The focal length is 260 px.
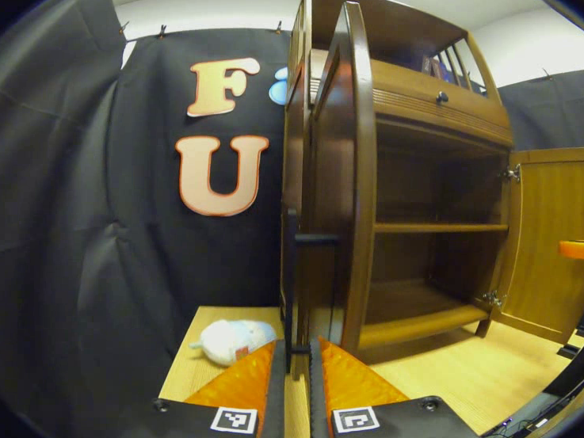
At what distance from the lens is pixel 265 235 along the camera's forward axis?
90.1 cm

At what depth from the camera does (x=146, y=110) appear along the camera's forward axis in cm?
77.3

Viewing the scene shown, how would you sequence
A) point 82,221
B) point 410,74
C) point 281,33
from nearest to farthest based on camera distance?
1. point 410,74
2. point 82,221
3. point 281,33

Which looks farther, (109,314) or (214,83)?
(214,83)

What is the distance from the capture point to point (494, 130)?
1.330 feet

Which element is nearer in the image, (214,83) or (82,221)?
(82,221)

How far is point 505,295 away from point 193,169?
1.04 metres

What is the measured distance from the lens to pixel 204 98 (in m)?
0.81

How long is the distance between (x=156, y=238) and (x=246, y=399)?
0.94 metres

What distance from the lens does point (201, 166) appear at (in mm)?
840

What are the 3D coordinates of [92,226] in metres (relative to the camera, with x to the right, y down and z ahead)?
(-0.677, 0.026, 0.664)

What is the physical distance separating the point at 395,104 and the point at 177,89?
0.83 metres

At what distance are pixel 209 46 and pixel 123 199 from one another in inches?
30.54

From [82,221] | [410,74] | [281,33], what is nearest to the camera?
[410,74]

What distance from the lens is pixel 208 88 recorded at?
0.81 meters

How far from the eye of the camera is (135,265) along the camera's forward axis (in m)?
0.79

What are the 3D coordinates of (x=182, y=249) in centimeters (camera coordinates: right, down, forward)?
(-41.1, 12.7, 88.4)

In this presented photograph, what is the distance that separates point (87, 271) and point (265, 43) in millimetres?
1179

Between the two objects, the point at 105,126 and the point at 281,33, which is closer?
the point at 105,126

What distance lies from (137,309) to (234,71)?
1.09 m

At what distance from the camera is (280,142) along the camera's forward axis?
2.848 ft

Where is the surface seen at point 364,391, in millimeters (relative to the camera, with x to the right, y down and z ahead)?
(25, 68, 66)

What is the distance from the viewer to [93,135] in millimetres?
643
